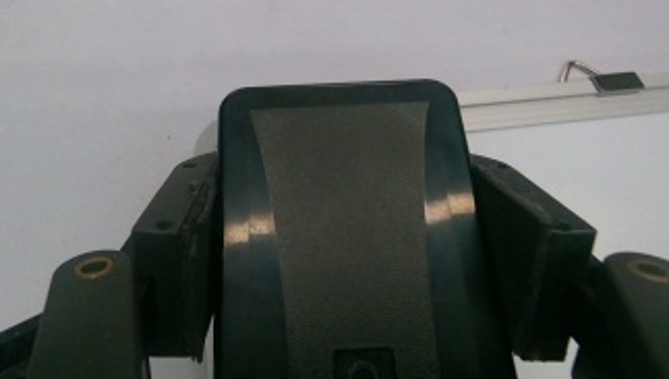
Comparing the small metal clip @ 612,77 and the black eraser @ 340,189, the more distant object is the small metal clip.
Relative to the camera, the spot at 332,351 sits at a depth of 75 millimeters.
The camera depth at the spot at 645,108 is 184 millimeters.
The distance between the camera and the spot at 158,30 comes out to 188 millimeters.
Comparing the spot at 291,160 with the spot at 154,119, the nearer to the camera is the spot at 291,160.
The z-distance from the camera to the spot at 417,332 is 78 millimeters.
